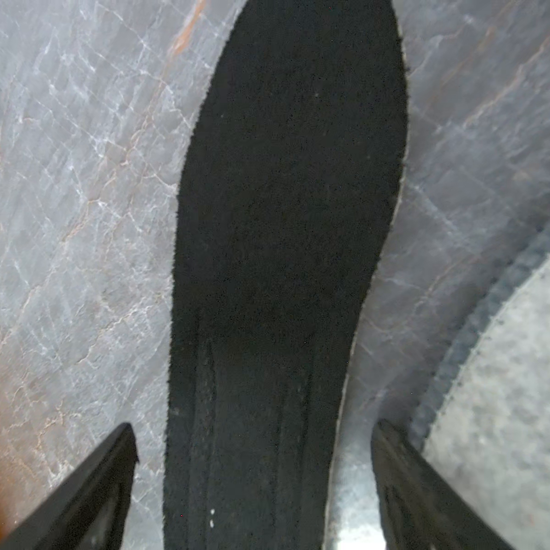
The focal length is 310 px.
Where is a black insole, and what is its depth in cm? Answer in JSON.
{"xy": [289, 191], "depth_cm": 10.2}
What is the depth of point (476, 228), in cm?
8.5
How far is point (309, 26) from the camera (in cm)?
9.6
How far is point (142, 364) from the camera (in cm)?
14.8
